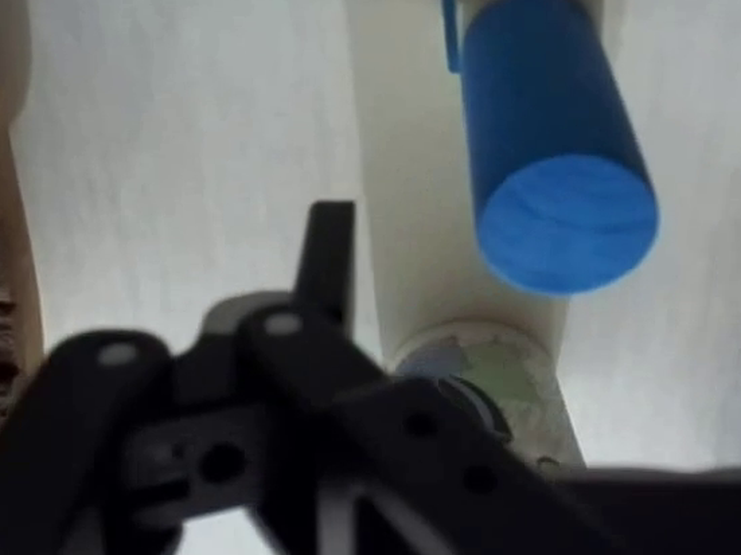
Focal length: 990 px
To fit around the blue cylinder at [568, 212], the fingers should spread 2.7 cm.
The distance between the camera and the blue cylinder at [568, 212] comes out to 15.7 cm.
